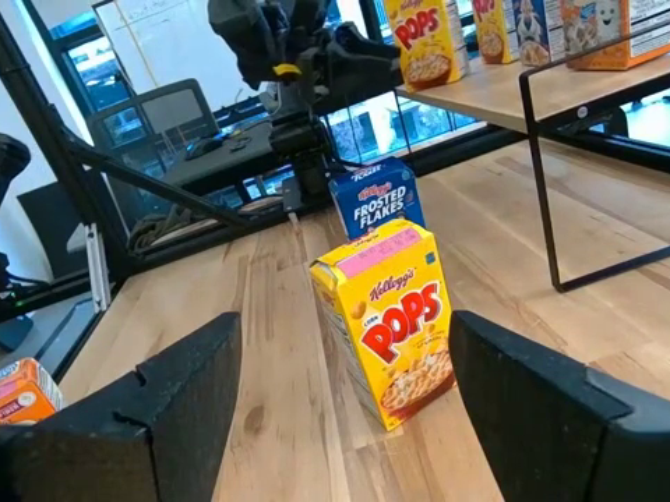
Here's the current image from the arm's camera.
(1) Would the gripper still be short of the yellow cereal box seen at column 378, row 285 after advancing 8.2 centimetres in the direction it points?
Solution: yes
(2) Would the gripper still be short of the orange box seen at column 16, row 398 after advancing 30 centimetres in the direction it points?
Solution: no
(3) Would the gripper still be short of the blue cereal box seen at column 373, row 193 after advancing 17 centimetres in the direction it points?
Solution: yes
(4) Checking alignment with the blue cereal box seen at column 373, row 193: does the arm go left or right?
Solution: right
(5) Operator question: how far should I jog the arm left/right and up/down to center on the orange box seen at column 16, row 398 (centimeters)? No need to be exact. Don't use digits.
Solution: left: nineteen centimetres / down: thirteen centimetres
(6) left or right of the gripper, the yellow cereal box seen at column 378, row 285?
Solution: right
